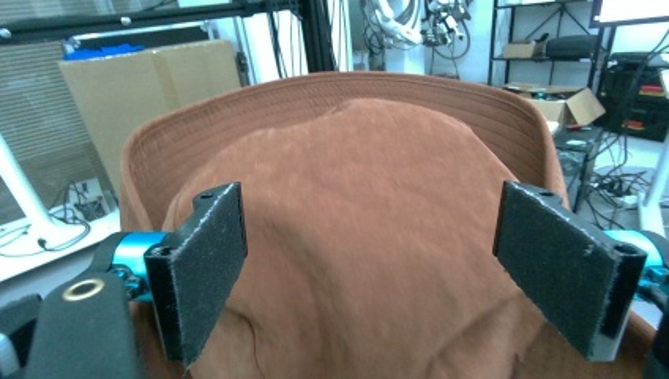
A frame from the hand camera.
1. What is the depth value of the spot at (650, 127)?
204.2 centimeters
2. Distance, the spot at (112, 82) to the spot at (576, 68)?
293.8 centimeters
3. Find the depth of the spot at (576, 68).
246.8 centimeters
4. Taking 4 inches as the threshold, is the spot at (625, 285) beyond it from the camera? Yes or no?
No
